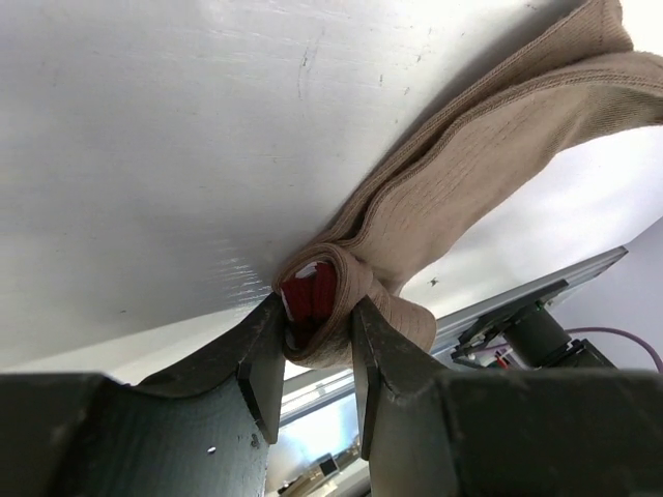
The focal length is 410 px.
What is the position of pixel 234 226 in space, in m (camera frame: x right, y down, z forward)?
(-0.026, -0.007, 0.107)

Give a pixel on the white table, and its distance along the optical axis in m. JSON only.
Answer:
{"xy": [155, 155], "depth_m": 0.078}

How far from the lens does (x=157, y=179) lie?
0.083 meters

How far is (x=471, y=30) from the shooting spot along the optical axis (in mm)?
95

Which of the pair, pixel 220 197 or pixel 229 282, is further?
pixel 229 282

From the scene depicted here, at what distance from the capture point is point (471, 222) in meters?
0.173

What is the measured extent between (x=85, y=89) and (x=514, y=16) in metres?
0.096

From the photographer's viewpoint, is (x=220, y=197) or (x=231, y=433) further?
(x=220, y=197)

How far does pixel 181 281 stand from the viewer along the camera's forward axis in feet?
0.376

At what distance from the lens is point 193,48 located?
0.216 feet

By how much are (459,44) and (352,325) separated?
0.081 meters

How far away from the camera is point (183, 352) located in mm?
149

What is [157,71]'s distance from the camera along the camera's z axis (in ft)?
0.217

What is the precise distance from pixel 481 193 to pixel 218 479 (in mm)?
129

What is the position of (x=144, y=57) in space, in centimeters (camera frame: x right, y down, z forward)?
(-3.0, -3.1, 6.3)

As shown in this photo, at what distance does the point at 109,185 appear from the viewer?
78 mm

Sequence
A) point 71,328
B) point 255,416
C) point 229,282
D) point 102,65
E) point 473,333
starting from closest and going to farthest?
1. point 102,65
2. point 255,416
3. point 71,328
4. point 229,282
5. point 473,333

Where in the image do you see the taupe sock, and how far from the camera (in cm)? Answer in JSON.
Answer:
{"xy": [466, 176], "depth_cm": 13.5}

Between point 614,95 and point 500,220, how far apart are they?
0.103 meters
